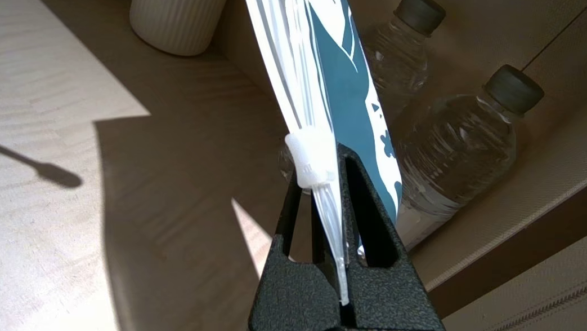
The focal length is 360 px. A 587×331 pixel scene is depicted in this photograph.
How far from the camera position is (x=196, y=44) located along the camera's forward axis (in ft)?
1.366

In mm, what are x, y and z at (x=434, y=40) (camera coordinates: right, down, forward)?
(124, -110, 316)

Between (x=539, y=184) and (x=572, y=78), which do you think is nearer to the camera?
(x=539, y=184)

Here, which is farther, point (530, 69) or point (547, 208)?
point (530, 69)

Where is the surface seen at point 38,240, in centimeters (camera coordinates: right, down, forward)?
(-15.5, 4.5, 21.7)

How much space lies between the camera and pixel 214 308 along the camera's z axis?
0.789ft

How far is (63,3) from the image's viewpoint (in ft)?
1.294

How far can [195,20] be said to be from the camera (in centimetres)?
38.9

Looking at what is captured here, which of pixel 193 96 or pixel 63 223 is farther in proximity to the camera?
pixel 193 96

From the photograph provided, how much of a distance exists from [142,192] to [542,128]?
31.4 centimetres

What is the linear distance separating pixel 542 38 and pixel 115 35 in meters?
0.405

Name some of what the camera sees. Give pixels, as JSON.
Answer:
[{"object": "bag", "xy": [339, 64]}, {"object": "white slider", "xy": [309, 157]}]

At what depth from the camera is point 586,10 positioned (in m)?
0.251

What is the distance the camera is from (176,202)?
0.281 metres

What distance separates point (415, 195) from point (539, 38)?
0.506 feet

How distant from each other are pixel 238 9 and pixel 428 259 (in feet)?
1.107

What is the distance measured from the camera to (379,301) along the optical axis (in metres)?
0.074

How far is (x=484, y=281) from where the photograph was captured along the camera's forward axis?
19.2 centimetres
